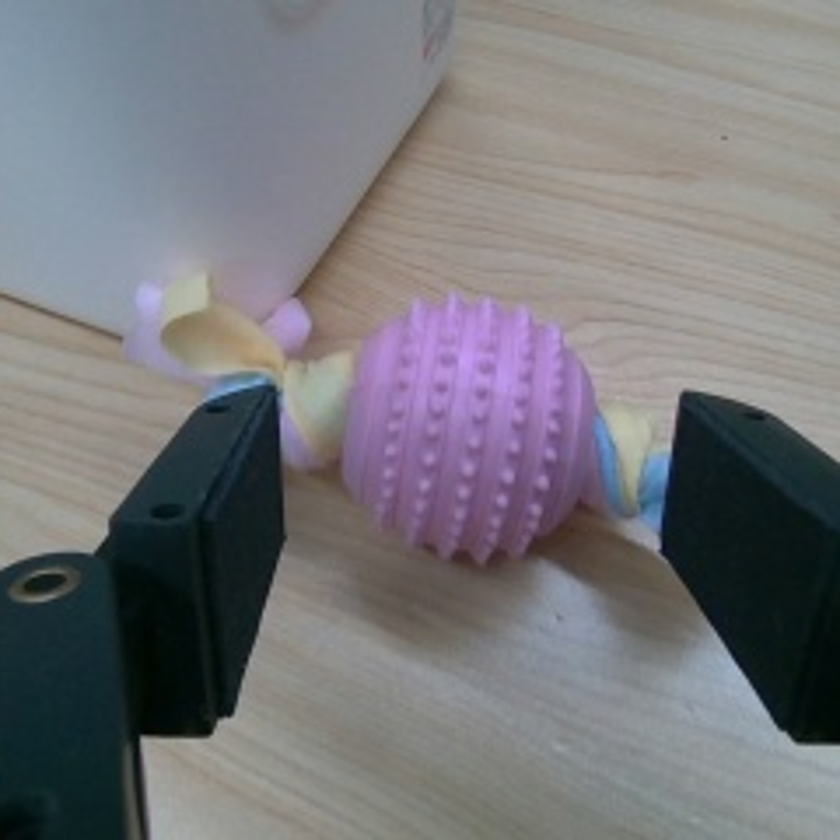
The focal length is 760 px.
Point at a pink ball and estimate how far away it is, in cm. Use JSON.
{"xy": [467, 456], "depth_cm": 14.9}
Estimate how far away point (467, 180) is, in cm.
25.1
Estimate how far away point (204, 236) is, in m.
0.17
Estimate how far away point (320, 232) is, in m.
0.21
